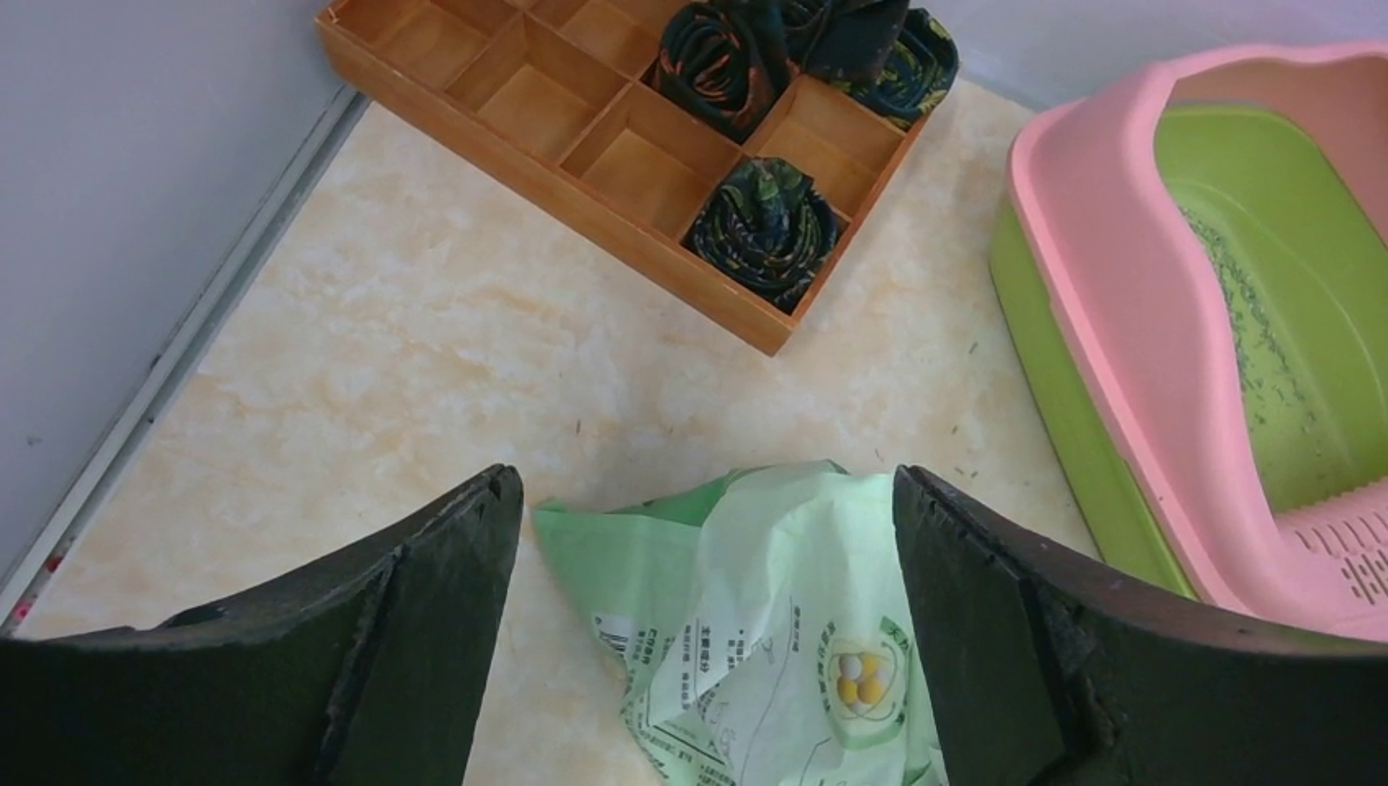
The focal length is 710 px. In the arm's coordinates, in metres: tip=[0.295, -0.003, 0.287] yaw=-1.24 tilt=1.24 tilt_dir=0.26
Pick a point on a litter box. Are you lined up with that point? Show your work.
Litter box: at (1192, 252)
Spot straight below the gripper: (613, 594)
Offset right in the picture ~ 0.277 m
Offset up in the picture ~ 0.159 m
Picture right, in the arm's axes = (cos(yaw), sin(yaw)) = (cos(-1.24), sin(-1.24)) = (0.325, -0.946)
Picture up, in the arm's axes = (-sin(yaw), cos(yaw)) = (0.946, 0.325)
Move = offset right * picture right + offset up * picture up = 0.277 * (0.325, -0.946) + 0.159 * (0.946, 0.325) = (0.240, -0.210) m
Target = tip + move = (0.295, -0.003) + (0.240, -0.210) = (0.535, -0.213) m
Distance to move = sqrt(0.240**2 + (-0.210)**2) = 0.319 m
Lined up (within 0.02 m)? 0.319 >= 0.02, so no
